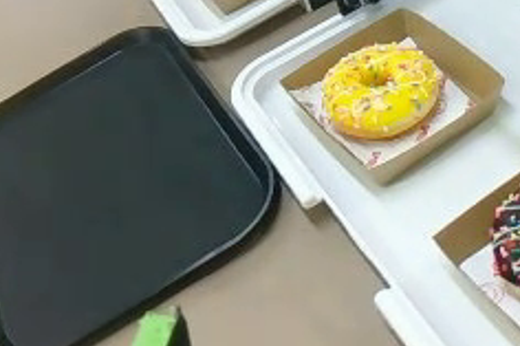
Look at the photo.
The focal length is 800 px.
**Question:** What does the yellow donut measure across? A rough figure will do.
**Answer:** about 89 millimetres

